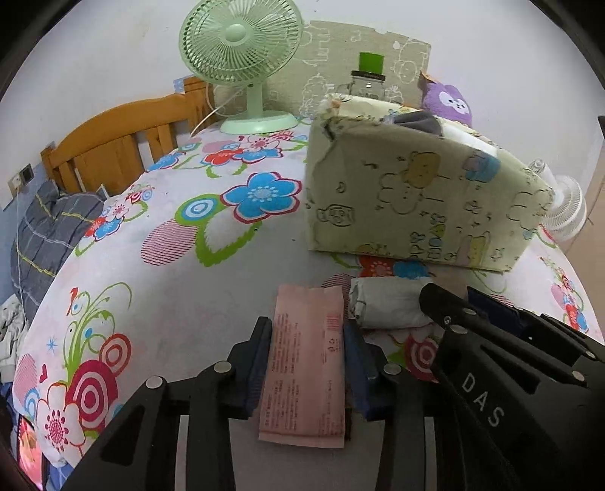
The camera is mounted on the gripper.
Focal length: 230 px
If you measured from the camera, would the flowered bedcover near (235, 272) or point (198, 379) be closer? Pretty sure it's point (198, 379).
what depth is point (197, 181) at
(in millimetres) 253 mm.
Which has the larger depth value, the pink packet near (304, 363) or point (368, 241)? point (368, 241)
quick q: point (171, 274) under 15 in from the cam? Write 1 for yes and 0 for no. 1
